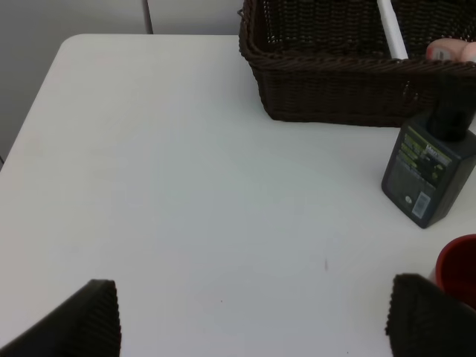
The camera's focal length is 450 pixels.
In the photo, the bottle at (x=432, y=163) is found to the right of the gripper.
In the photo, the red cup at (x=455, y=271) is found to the right of the gripper.
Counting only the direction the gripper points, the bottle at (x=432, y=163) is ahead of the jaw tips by 0.25 m.
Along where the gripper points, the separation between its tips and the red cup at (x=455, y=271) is 0.19 m.
